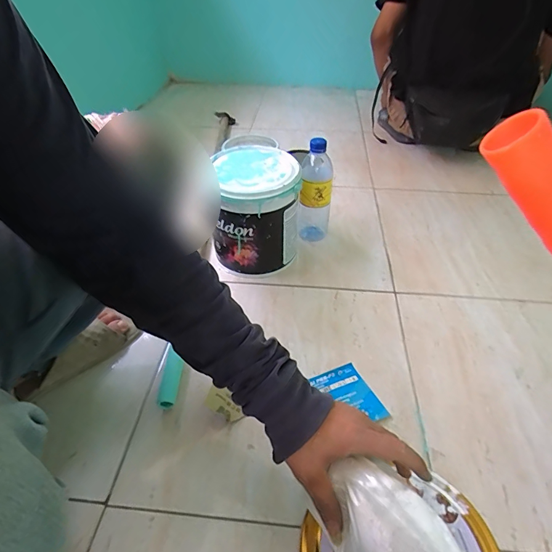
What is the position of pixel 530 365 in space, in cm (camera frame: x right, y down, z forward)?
(41.4, 14.6, 59.6)

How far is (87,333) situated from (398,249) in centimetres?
63.2

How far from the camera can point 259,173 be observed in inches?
25.98

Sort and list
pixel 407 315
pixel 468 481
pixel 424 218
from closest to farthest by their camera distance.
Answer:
1. pixel 468 481
2. pixel 407 315
3. pixel 424 218

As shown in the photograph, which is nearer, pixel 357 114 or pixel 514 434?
pixel 514 434

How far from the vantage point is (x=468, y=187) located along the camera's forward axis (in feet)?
3.462

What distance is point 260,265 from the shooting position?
0.716 meters

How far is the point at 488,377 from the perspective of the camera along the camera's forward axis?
22.87 inches

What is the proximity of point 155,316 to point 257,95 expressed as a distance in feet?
5.008

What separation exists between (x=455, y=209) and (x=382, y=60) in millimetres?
551

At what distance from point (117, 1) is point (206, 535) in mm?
2168

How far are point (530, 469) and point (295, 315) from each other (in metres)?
0.391

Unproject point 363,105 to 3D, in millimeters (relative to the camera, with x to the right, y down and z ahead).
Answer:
(359, -696, 1496)

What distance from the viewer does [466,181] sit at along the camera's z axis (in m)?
1.081

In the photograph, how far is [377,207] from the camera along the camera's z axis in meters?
0.939

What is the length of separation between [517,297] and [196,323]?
0.664 metres

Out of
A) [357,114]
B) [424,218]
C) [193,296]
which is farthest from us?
[357,114]

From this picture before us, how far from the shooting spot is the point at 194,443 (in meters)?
0.500

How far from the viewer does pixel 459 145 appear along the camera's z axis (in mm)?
1123

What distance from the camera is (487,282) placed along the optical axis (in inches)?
29.05

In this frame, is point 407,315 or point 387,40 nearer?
point 407,315

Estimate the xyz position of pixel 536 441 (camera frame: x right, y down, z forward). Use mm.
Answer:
(361, 229, 507)

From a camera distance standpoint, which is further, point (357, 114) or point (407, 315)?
point (357, 114)
